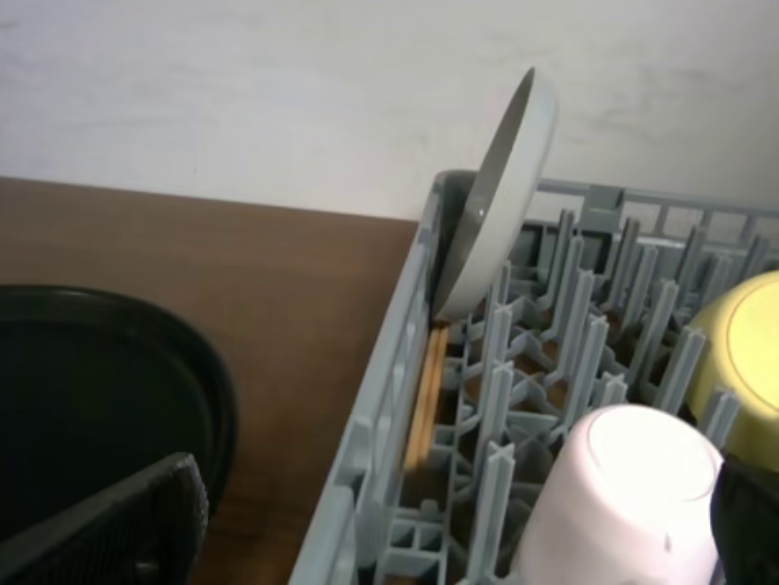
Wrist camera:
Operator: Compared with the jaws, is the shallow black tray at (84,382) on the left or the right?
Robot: Left
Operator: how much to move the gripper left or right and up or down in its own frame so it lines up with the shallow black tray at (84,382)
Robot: Left: 244 mm and down: 127 mm
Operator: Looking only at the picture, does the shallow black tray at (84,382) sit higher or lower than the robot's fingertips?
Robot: Higher
